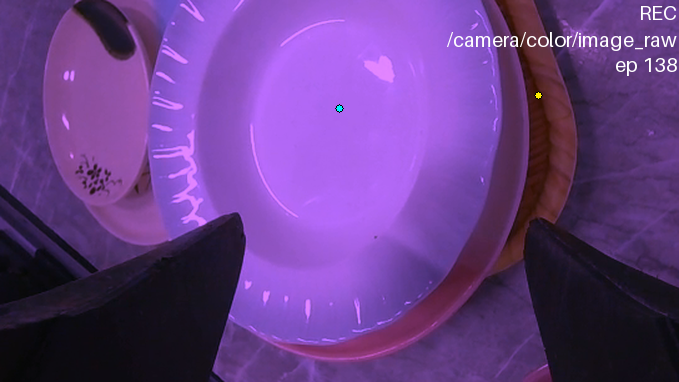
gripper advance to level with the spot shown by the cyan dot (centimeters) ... 8
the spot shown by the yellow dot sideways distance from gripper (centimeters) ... right 6
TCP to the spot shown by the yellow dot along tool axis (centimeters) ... 6
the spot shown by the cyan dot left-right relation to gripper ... left
